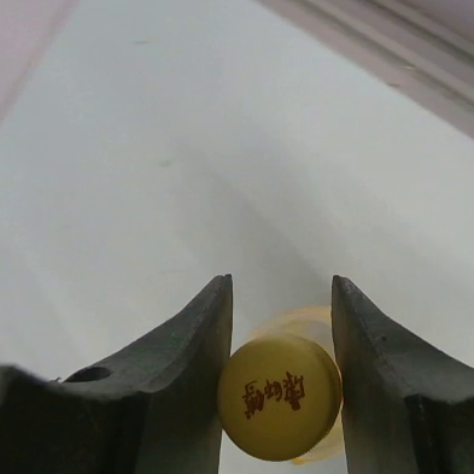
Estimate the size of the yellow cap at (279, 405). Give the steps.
Physical size ≈ 2.6 cm
Edge pixels: (279, 334), (279, 460)
Size in the image = 460 − 334 = 126 px
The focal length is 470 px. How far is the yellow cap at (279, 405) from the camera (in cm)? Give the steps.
Distance from the camera = focal length × physical size / size in the image = 470 × 2.6 / 126 = 9.7 cm
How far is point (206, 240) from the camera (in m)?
0.421
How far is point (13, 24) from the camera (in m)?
0.495
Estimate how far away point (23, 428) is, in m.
0.037
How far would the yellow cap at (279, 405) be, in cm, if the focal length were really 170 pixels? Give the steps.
Distance from the camera = focal length × physical size / size in the image = 170 × 2.6 / 126 = 3.5 cm
